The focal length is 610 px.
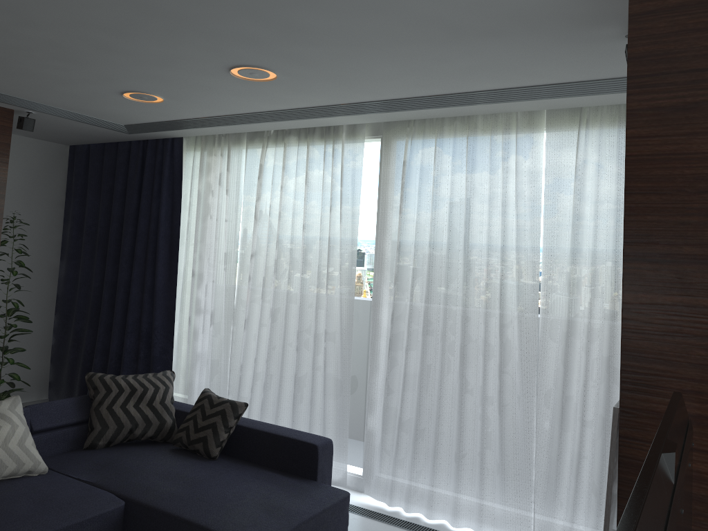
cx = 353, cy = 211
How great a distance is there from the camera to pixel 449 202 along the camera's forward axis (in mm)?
3951

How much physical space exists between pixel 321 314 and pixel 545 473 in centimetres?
180

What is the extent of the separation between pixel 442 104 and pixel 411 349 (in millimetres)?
1594

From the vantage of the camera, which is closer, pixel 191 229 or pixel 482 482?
pixel 482 482

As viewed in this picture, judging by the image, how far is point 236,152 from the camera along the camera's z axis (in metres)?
5.03

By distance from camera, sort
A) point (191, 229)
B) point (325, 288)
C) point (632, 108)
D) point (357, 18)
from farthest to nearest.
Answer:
point (191, 229)
point (325, 288)
point (357, 18)
point (632, 108)

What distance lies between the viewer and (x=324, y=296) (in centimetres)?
447

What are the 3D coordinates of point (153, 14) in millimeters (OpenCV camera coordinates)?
(-825, -808, 2516)

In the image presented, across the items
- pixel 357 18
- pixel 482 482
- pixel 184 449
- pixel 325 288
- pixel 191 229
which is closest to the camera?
pixel 357 18

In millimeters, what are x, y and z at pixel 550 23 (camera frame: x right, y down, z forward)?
(762, -727, 2373)

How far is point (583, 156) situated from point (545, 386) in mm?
1348

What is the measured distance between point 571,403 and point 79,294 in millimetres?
4421

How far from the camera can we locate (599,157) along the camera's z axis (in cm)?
350

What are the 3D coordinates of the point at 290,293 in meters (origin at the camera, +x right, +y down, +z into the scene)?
(-0.48, 0.62, 4.59)

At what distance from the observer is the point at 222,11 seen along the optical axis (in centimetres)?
244

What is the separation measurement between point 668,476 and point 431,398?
295 centimetres

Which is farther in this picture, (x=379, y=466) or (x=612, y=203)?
(x=379, y=466)

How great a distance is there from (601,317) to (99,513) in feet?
9.27

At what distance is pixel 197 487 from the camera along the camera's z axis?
3.28m

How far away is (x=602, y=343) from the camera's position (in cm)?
344

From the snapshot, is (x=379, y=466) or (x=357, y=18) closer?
(x=357, y=18)

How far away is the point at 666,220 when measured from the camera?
1.80m

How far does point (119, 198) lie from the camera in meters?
5.58
